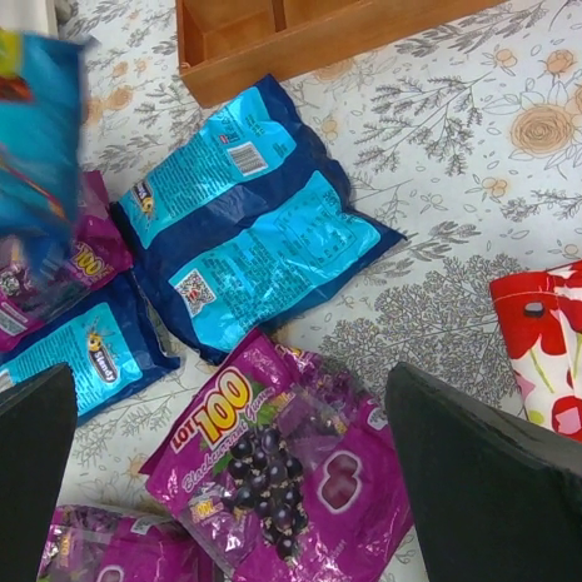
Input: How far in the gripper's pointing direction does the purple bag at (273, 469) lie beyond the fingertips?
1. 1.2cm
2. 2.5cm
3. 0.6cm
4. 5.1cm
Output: 4
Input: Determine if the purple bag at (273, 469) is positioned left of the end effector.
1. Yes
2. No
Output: 2
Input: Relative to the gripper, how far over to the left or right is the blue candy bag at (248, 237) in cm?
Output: right 1.2cm
